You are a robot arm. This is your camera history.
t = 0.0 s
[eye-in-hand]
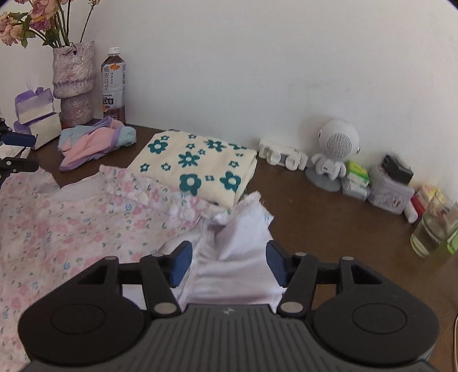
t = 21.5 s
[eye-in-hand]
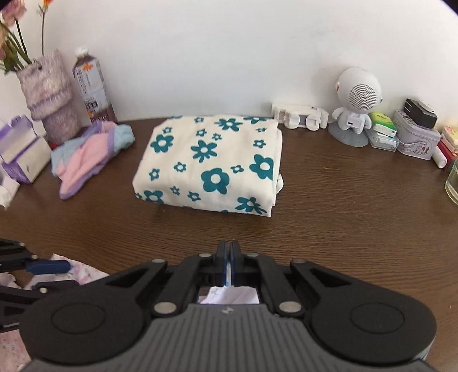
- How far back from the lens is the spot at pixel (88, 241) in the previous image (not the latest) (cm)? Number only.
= 21.6
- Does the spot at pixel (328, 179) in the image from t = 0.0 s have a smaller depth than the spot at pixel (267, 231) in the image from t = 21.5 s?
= no
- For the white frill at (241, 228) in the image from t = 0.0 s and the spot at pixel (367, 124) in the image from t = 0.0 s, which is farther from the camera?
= spot at pixel (367, 124) in the image from t = 0.0 s
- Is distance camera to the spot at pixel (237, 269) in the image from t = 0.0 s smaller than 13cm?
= no
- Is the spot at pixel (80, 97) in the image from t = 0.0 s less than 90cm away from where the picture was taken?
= yes
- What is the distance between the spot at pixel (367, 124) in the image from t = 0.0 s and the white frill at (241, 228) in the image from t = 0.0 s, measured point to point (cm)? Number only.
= 35.7
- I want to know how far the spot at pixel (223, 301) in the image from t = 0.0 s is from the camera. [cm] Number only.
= 18.2
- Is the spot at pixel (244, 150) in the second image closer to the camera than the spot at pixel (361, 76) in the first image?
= yes
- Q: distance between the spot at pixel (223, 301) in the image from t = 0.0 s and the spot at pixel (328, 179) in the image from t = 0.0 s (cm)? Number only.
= 32.9
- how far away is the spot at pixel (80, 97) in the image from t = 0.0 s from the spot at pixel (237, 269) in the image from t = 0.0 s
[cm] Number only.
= 58.5
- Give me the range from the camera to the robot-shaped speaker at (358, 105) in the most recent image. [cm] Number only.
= 28.6
